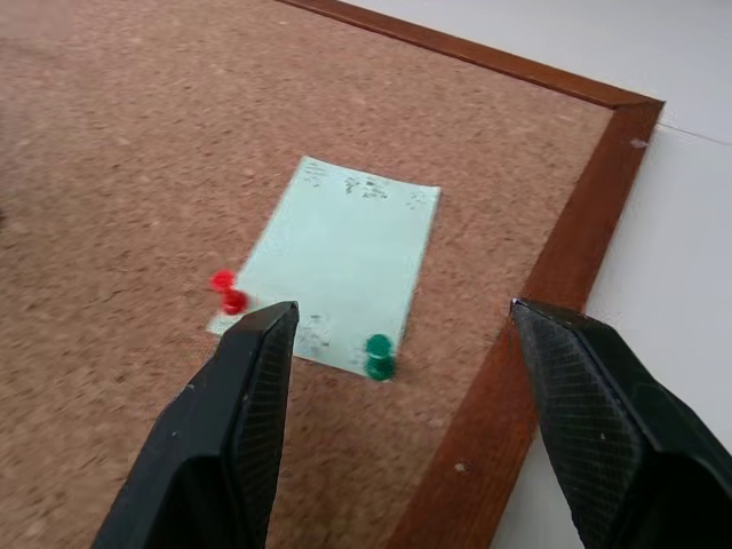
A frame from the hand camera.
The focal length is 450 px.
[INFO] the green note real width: 5.1 centimetres.
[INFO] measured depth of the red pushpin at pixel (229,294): 12.2 centimetres.
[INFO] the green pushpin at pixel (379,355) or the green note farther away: The green note.
